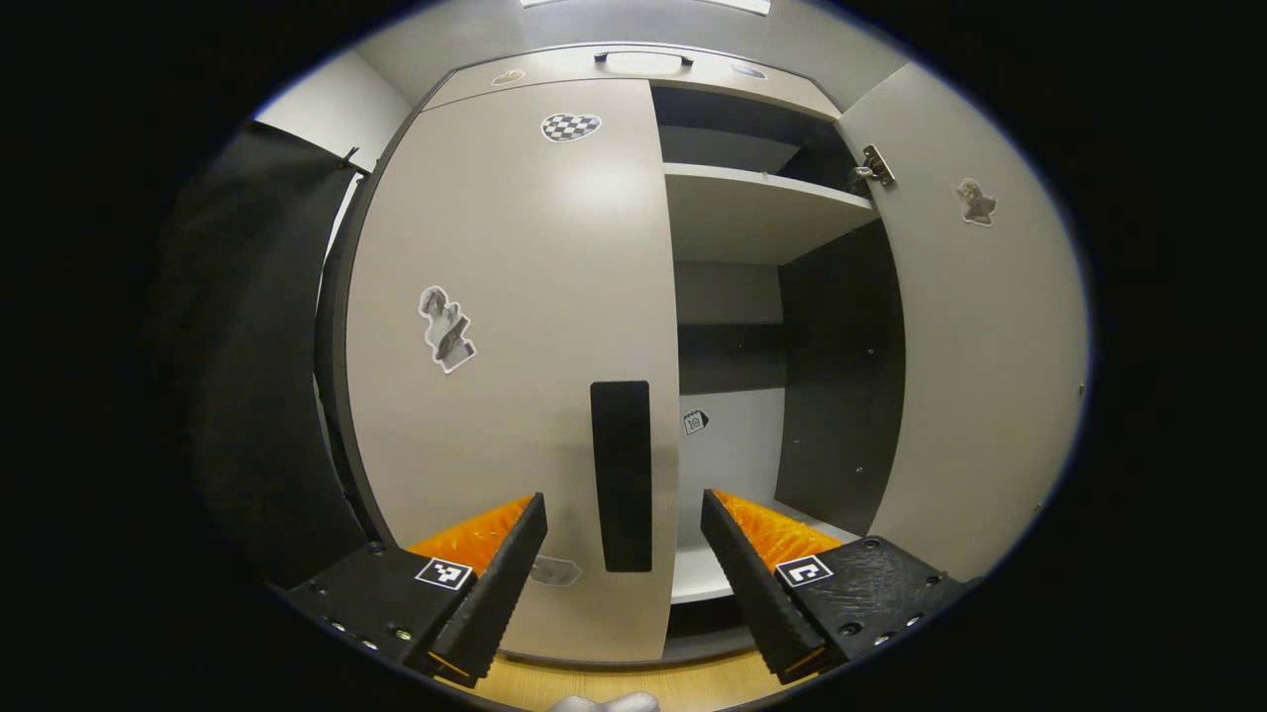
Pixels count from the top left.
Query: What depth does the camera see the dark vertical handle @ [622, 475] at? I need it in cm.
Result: 17.4 centimeters, roughly.
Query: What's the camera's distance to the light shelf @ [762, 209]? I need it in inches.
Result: Depth: 10.2 inches.
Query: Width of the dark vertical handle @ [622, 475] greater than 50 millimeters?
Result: No
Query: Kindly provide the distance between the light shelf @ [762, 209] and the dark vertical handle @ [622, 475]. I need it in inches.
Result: Approximately 11.5 inches.
